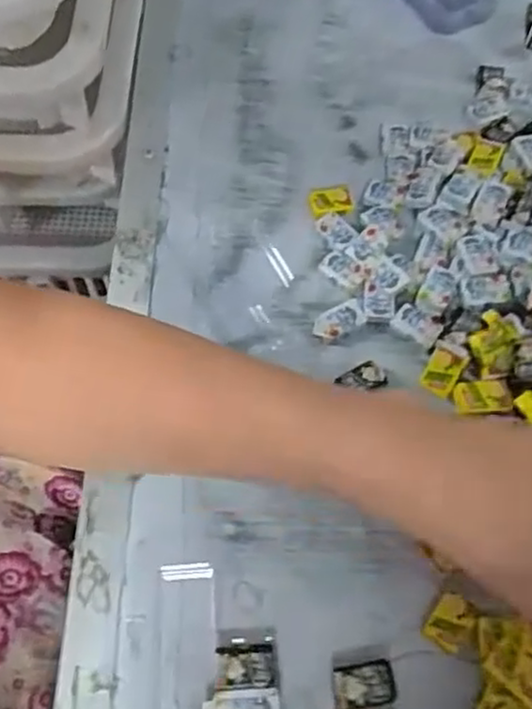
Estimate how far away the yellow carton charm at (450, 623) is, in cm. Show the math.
Endpoints: (467, 600), (439, 649)
Actual size ~ 2.5 cm
Size in the image = sqrt((467 - 439)**2 + (649 - 600)**2) = 56 px
Focal length ~ 730 px
Depth = focal length * actual size / size in the image = 730 * 2.5 / 56 = 32.6 cm
